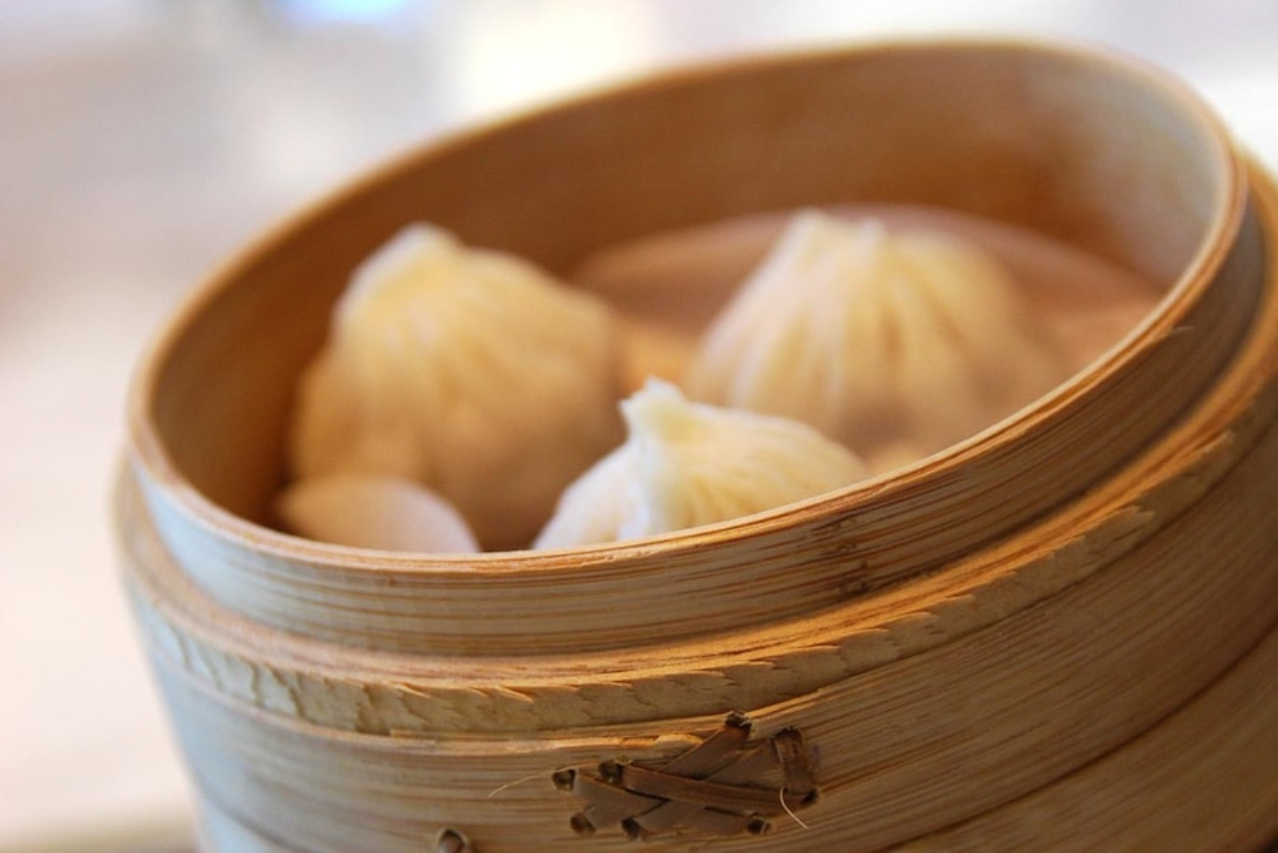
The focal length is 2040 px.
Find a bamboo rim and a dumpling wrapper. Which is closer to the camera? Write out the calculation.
Bamboo rim: pixel (681, 567), depth ≈ 22.0 cm
Dumpling wrapper: pixel (878, 338), depth ≈ 30.8 cm
Comparison: 22.0 < 30.8
Closer: bamboo rim
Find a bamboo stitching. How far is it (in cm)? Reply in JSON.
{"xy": [699, 788], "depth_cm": 22.1}
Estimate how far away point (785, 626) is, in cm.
22.2
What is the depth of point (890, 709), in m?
0.222
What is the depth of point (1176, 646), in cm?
23.4
